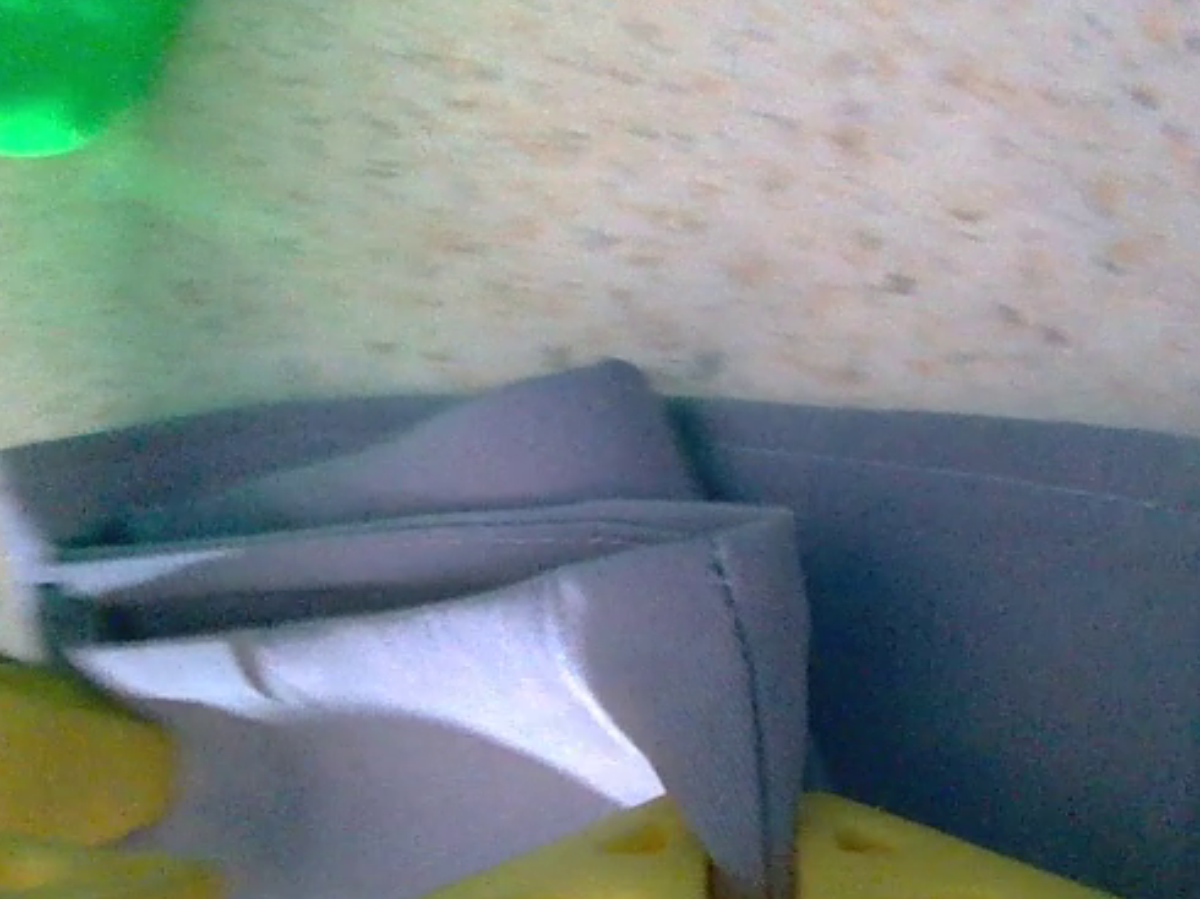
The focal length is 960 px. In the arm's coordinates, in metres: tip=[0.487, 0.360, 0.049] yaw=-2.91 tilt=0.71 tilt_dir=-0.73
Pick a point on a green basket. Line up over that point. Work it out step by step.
Green basket: at (45, 3)
Spot straight below the gripper: (846, 788)
Error right in the picture ≈ -0.147 m
Error up in the picture ≈ 0.133 m
Picture right, in the arm's axes = (cos(yaw), sin(yaw)) = (cos(-2.91), sin(-2.91)) = (-0.973, -0.230)
Picture up, in the arm's axes = (-sin(yaw), cos(yaw)) = (0.230, -0.973)
Move = error right · picture right + error up · picture up = -0.147 · (-0.973, -0.230) + 0.133 · (0.230, -0.973) = (0.174, -0.096) m
Goal = tip + move = (0.487, 0.360) + (0.174, -0.096) = (0.661, 0.264) m
Distance to move = √(0.174² + (-0.096)²) = 0.199 m
Lined up to begin with (within 0.02 m)? 0.199 ≥ 0.02, so no
